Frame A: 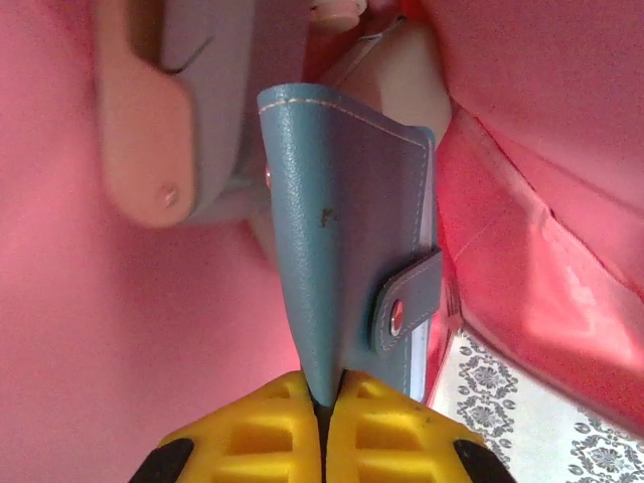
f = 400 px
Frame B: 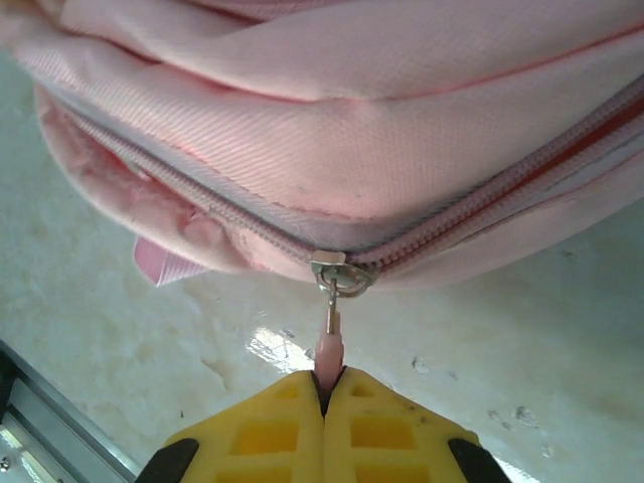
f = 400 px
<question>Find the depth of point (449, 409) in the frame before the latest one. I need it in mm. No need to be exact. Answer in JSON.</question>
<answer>{"answer_mm": 539}</answer>
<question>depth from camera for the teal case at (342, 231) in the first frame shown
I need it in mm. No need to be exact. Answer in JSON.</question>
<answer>{"answer_mm": 78}</answer>
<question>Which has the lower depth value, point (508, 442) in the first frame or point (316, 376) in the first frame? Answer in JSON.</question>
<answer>{"answer": "point (316, 376) in the first frame"}</answer>
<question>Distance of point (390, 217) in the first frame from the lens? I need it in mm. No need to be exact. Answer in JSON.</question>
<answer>{"answer_mm": 97}</answer>
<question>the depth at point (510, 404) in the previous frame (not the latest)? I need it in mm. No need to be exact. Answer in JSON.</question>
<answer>{"answer_mm": 485}</answer>
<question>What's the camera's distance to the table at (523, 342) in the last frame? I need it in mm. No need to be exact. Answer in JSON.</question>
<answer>{"answer_mm": 165}</answer>
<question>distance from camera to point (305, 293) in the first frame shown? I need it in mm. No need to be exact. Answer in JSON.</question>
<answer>{"answer_mm": 76}</answer>
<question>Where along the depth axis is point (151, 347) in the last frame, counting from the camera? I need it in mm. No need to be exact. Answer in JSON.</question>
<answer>{"answer_mm": 252}</answer>
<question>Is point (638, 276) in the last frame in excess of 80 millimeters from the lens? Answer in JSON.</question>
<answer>{"answer": true}</answer>
